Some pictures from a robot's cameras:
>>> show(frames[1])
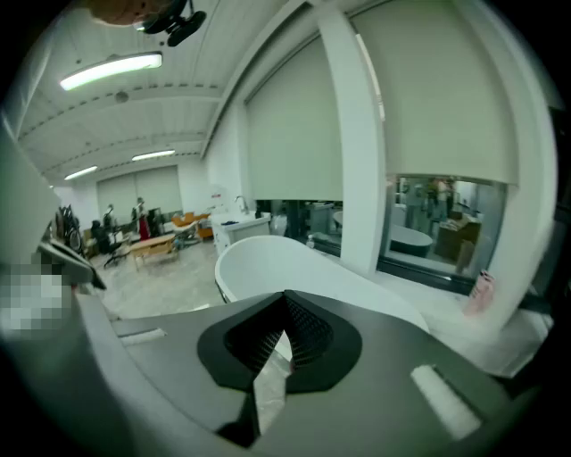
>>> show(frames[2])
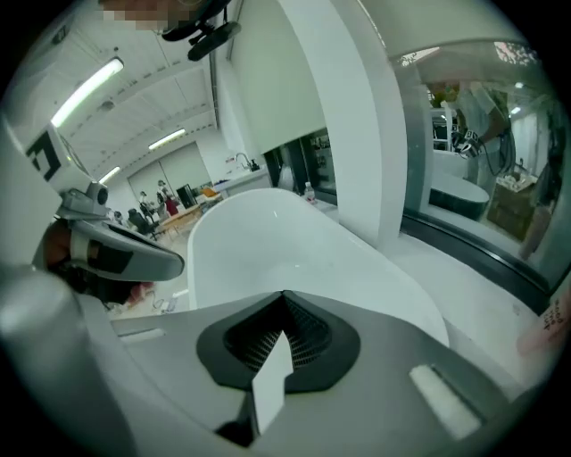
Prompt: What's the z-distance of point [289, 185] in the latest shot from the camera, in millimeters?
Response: 1458 millimeters.

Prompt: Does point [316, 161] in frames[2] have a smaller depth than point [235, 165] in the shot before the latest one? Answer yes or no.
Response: Yes.

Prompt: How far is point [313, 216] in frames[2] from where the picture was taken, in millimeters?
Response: 628 millimeters.

